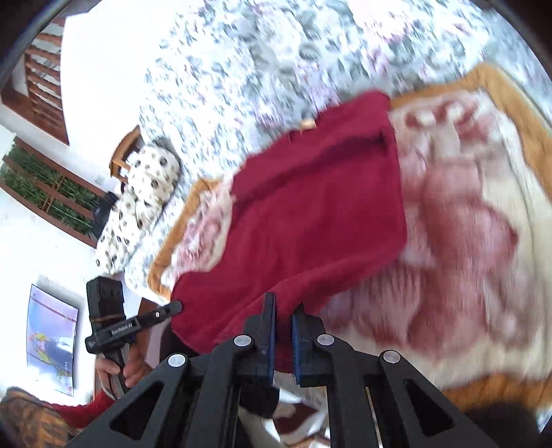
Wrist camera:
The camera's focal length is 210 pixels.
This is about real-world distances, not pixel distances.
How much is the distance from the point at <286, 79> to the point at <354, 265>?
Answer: 0.450 m.
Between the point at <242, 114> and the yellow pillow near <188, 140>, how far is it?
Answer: I don't see a yellow pillow.
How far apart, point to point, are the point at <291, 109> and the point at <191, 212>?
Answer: 0.499 m.
